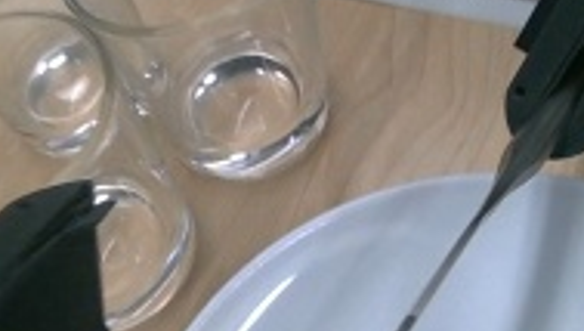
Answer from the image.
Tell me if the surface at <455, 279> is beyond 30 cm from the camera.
no
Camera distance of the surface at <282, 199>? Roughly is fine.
Approximately 24 cm.
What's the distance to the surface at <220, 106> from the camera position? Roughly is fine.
Maybe 21 cm.
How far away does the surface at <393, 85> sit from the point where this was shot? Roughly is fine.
It's 26 cm away.
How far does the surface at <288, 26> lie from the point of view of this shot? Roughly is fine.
Roughly 20 cm.
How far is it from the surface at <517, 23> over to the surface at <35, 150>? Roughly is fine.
It's about 19 cm.
